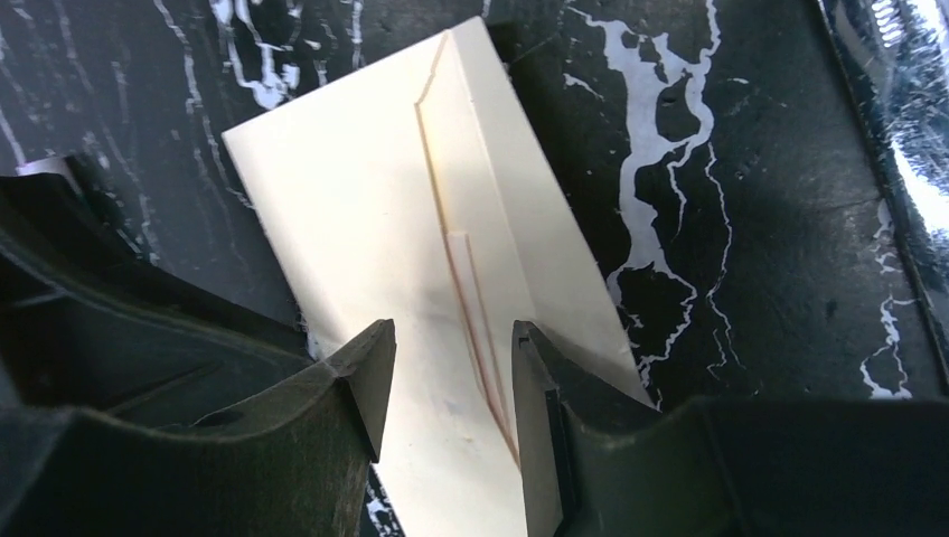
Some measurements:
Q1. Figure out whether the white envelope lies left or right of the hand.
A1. Left, that's it.

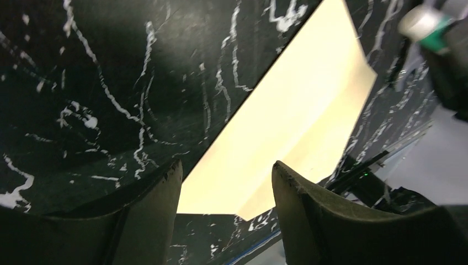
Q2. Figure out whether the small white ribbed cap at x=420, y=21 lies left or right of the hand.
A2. Right, that's it.

